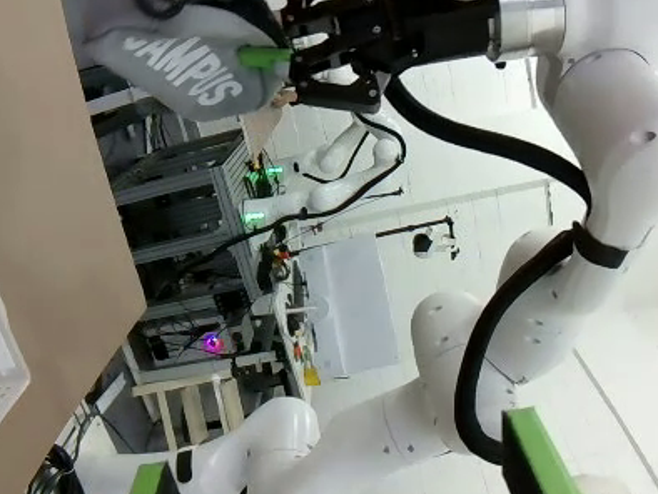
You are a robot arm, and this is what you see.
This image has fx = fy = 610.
Pixel (x=493, y=491) is more remote from the camera than pixel (x=62, y=411) by 2.42 m.
In camera coordinates, pixel (x=176, y=414) has a depth of 2.84 m.
Pixel (x=623, y=159) has a depth from the camera of 0.39 m.
The distance separating pixel (x=493, y=491) and pixel (x=269, y=374) is roughly 1.48 m.
From the viewpoint of this photo, pixel (x=111, y=373) is 2.48 m away.
